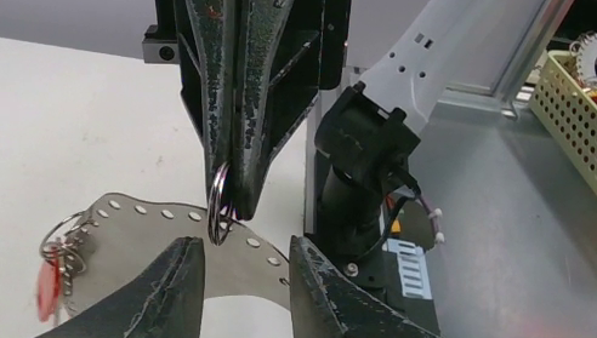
| direct distance the red tag at (x=46, y=290)–the point at (x=358, y=328) (cm) | 42.9 |
| the point at (x=87, y=46) camera range (cm) | 78.1 |
| depth reading for the red tag at (x=46, y=290) (cm) | 43.7 |
| the point at (x=199, y=158) distance from lens (cm) | 59.2 |
| camera depth of the point at (x=78, y=124) (cm) | 59.6 |
| distance from camera to the point at (x=358, y=328) (cm) | 8.2 |
| farthest of the point at (x=175, y=258) and the point at (x=479, y=39) | point at (x=479, y=39) |
| the point at (x=487, y=148) depth (from camera) (cm) | 70.5 |
